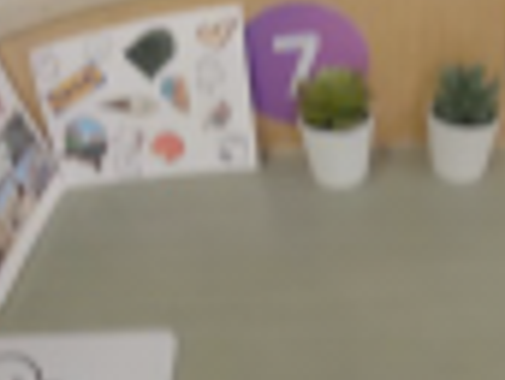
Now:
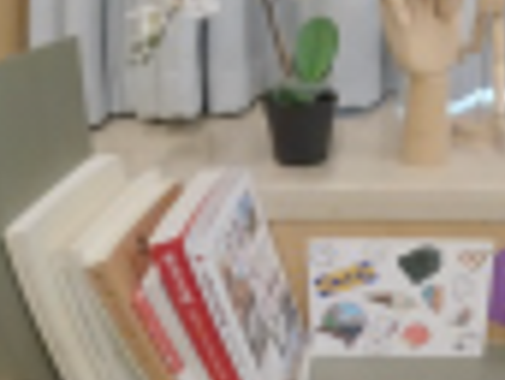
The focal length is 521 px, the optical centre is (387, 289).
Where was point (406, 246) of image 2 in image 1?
[131, 33]
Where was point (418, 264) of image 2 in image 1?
[149, 53]
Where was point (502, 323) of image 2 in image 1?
[280, 120]
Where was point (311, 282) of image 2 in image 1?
[44, 100]
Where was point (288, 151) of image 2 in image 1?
out of view
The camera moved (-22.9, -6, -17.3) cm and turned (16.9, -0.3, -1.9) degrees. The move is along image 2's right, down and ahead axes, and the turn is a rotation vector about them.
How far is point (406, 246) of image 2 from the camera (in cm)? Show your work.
In image 1: (131, 33)
Lens distortion: too large to triangulate
Estimated depth: about 58.3 cm
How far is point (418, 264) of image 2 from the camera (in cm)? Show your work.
In image 1: (149, 53)
Lens distortion: too large to triangulate
Estimated depth: about 59.2 cm
